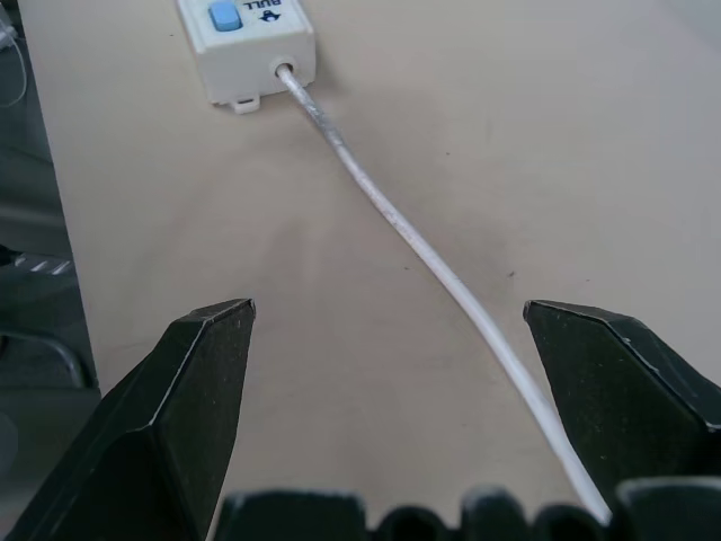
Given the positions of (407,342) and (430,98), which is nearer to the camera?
(407,342)

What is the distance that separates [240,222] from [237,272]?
0.026 m

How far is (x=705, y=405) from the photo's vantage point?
0.194 feet

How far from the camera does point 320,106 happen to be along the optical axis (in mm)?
240

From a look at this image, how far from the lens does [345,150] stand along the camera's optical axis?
226 millimetres

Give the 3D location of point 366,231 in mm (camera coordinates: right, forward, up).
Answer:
(6, 206, 18)

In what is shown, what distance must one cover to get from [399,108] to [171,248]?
14.3cm

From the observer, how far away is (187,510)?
2.51 inches

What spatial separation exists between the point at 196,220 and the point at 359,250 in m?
0.075

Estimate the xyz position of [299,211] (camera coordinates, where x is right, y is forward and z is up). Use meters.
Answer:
(-0.026, 0.208, 0.028)

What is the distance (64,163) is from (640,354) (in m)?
0.238

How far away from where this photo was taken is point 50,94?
22.9cm

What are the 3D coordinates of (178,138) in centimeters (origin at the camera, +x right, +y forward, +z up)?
(-8.7, 22.0, 6.6)

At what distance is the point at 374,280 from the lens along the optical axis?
0.194 meters

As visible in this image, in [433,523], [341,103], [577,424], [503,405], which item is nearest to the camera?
[433,523]

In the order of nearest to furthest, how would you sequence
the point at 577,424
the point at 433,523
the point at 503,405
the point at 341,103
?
the point at 433,523, the point at 577,424, the point at 503,405, the point at 341,103

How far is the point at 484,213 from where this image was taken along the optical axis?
8.55 inches

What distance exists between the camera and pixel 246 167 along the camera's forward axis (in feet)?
0.709

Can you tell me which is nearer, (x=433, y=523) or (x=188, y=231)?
(x=433, y=523)

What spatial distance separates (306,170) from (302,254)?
4.8 centimetres

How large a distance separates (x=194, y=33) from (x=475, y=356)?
7.87 inches

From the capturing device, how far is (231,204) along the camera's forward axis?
20.6 cm

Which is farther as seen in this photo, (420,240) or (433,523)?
(420,240)
